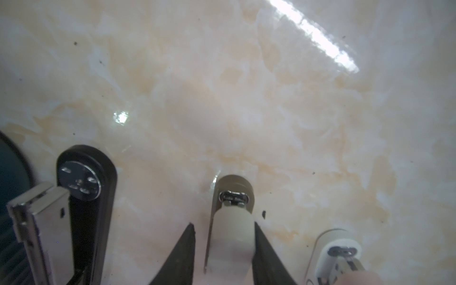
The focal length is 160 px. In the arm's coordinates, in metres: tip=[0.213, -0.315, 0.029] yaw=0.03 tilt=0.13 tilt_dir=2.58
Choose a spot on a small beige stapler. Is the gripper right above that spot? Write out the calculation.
Small beige stapler: pixel (233, 222)
Where the gripper would land: (223, 203)
Offset right in the image ≈ 0.008 m
Offset up in the image ≈ 0.021 m (measured parallel to the ground, though from here the point appears below the landing spot)
Image right, in the arm's axes = (cos(yaw), sin(yaw)) = (cos(0.03), sin(0.03)) = (1.000, 0.030)
Image up, in the arm's axes = (-sin(yaw), cos(yaw)) = (-0.030, 1.000)
Move = offset right × image right + offset up × image up = 0.008 × (1.000, 0.030) + 0.021 × (-0.030, 1.000) = (0.007, 0.021) m
Target = tip + move = (0.213, -0.315) + (0.007, 0.021) = (0.220, -0.294) m
Distance to move = √(0.007² + 0.021²) = 0.022 m
Lined up (within 0.02 m)? 0.022 ≥ 0.02, so no
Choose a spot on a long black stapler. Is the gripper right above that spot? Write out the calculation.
Long black stapler: pixel (86, 182)
Where the gripper would land: (223, 203)
Offset right in the image ≈ -0.090 m
Offset up in the image ≈ 0.020 m
Image right, in the arm's axes = (cos(yaw), sin(yaw)) = (cos(0.03), sin(0.03)) = (1.000, 0.030)
Image up, in the arm's axes = (-sin(yaw), cos(yaw)) = (-0.030, 1.000)
Move = offset right × image right + offset up × image up = -0.090 × (1.000, 0.030) + 0.020 × (-0.030, 1.000) = (-0.091, 0.017) m
Target = tip + move = (0.213, -0.315) + (-0.091, 0.017) = (0.122, -0.298) m
Distance to move = √((-0.091)² + 0.017²) = 0.093 m
Lined up (within 0.02 m)? 0.093 ≥ 0.02, so no
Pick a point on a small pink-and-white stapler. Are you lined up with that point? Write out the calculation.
Small pink-and-white stapler: pixel (341, 249)
Where the gripper would land: (223, 203)
Offset right in the image ≈ 0.083 m
Offset up in the image ≈ -0.024 m
Image right, in the arm's axes = (cos(yaw), sin(yaw)) = (cos(0.03), sin(0.03)) = (1.000, 0.030)
Image up, in the arm's axes = (-sin(yaw), cos(yaw)) = (-0.030, 1.000)
Move = offset right × image right + offset up × image up = 0.083 × (1.000, 0.030) + (-0.024) × (-0.030, 1.000) = (0.084, -0.022) m
Target = tip + move = (0.213, -0.315) + (0.084, -0.022) = (0.297, -0.337) m
Distance to move = √(0.084² + (-0.022)²) = 0.087 m
Lined up (within 0.02 m)? 0.087 ≥ 0.02, so no
